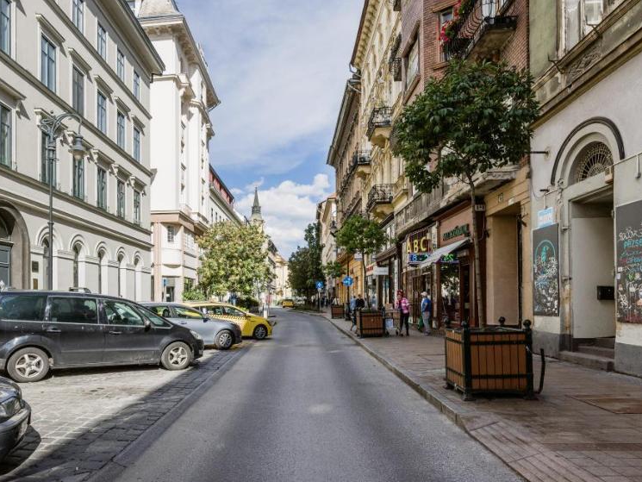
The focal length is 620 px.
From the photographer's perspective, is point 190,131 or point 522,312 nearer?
point 522,312

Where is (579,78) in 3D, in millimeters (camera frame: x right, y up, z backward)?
(5198, 3315, -12967)

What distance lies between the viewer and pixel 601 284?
1349cm

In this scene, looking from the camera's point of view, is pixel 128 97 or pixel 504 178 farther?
pixel 128 97

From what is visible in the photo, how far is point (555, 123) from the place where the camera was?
1456 cm

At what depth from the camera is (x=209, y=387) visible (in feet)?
35.5

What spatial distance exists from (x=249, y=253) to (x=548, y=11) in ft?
113

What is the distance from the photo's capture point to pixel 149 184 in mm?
39652

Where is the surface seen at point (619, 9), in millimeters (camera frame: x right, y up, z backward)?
(5275, 4142, -11409)

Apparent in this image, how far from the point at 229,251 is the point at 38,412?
37.8 meters

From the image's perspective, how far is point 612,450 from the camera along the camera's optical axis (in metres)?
6.02

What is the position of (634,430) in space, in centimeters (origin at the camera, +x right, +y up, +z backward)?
(322, -195, -684)

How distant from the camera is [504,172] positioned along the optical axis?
1697 cm

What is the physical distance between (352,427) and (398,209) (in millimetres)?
27205

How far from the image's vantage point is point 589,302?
13483mm

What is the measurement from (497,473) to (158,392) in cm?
603

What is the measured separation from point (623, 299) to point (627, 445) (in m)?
5.66

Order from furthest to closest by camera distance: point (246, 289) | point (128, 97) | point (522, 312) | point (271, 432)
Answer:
point (246, 289)
point (128, 97)
point (522, 312)
point (271, 432)

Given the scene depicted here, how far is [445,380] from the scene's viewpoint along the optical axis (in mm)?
10246

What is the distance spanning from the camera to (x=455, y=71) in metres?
9.61

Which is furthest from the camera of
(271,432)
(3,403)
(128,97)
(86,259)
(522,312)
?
(128,97)

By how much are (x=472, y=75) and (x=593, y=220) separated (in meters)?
5.65

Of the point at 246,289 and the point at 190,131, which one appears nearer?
the point at 246,289
